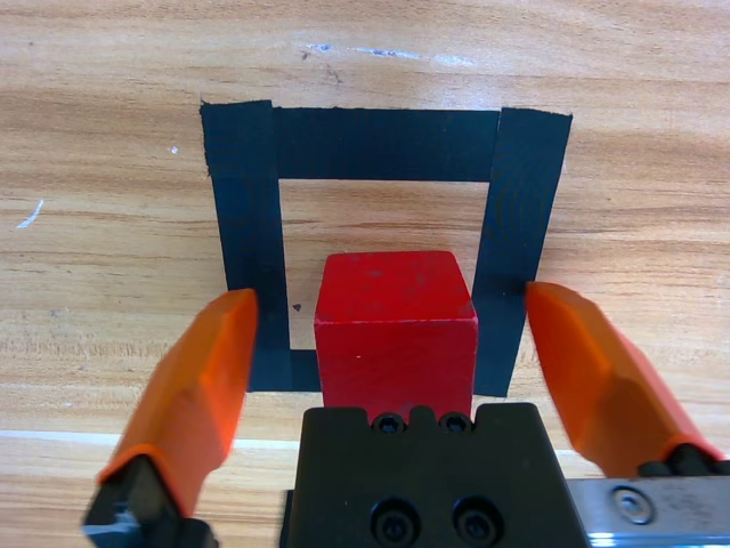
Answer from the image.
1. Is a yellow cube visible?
No.
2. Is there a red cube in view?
Yes.
